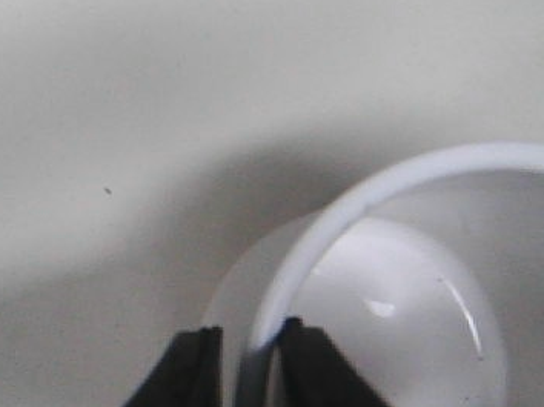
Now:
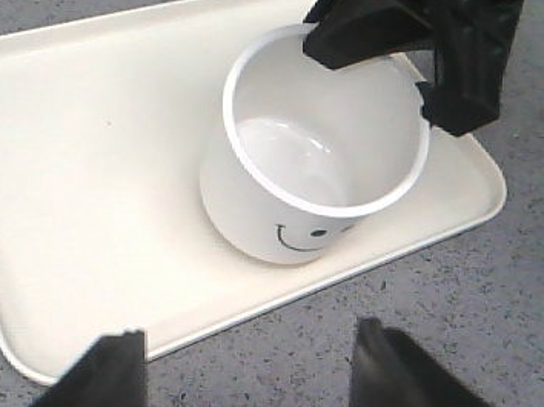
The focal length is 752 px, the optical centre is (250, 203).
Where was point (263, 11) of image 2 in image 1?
out of view
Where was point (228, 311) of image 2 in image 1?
out of view
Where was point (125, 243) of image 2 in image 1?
out of view
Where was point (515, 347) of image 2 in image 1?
out of view
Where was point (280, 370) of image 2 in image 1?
out of view
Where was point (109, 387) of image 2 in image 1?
on the gripper
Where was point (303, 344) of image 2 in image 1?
out of view
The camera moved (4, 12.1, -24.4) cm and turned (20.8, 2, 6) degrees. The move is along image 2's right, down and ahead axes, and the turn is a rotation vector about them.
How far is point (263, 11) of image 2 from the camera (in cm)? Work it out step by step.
In image 1: out of view, so can't triangulate
Depth by eye ≈ 51.9 cm
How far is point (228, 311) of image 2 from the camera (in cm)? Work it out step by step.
In image 1: out of view, so can't triangulate
Depth by eye ≈ 37.7 cm
